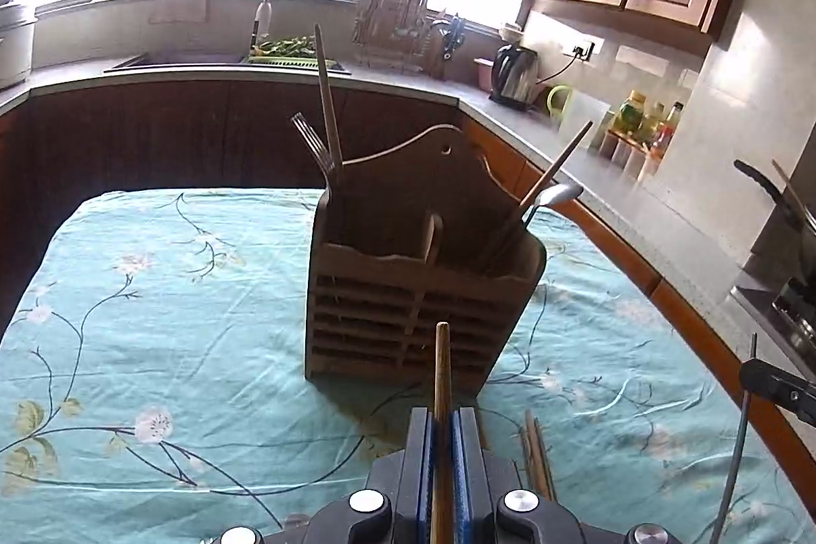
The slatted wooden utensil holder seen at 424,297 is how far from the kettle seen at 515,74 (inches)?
About 56.4 inches.
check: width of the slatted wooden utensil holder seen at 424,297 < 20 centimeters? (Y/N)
Y.
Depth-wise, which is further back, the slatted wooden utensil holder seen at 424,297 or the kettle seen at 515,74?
The kettle is further.
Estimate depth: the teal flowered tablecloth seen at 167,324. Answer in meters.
Approximately 0.313 meters.
